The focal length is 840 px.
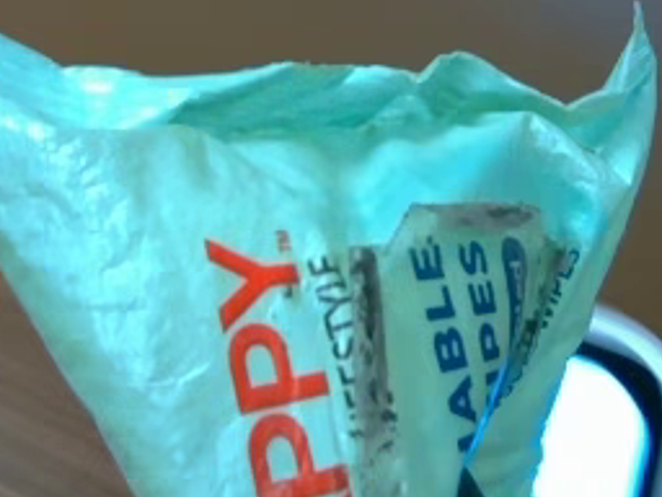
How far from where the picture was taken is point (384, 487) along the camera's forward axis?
0.070m

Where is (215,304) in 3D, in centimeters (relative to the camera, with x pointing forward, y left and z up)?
(6.9, 0.9, -0.4)

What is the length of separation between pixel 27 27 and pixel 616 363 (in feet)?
0.669

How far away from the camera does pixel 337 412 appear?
6.9 centimetres

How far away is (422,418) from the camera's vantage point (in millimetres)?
73

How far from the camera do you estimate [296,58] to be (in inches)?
8.79

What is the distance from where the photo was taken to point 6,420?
245 mm

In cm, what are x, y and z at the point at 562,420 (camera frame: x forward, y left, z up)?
(15.4, -4.3, -3.1)

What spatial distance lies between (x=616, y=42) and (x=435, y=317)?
5.12 inches

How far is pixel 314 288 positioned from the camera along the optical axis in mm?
70

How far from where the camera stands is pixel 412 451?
72 millimetres

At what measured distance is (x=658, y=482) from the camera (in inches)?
5.80

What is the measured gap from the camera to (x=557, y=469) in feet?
0.492

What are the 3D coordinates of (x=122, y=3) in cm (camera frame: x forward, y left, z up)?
(23.8, 5.9, 7.0)
